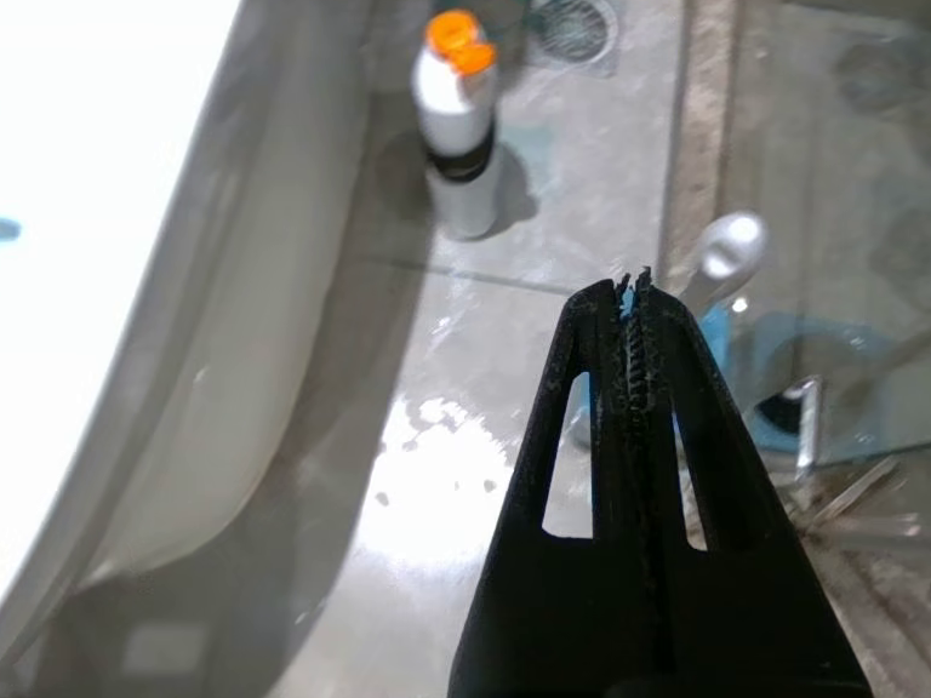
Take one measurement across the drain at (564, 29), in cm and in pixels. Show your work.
Actual span ≈ 8.1 cm
Edges: (535, 29), (611, 29)
Span in the image = 611 - 535 = 76 px
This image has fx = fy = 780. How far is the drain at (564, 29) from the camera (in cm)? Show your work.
Distance from the camera = focal length * actual span / span in the image = 780 * 8.1 / 76 = 83.1 cm
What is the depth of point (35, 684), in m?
0.65
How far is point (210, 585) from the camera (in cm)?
67.4
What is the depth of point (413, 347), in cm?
73.0
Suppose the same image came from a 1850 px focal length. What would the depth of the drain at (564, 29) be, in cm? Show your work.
Distance from the camera = focal length * actual span / span in the image = 1850 * 8.1 / 76 = 197.2 cm
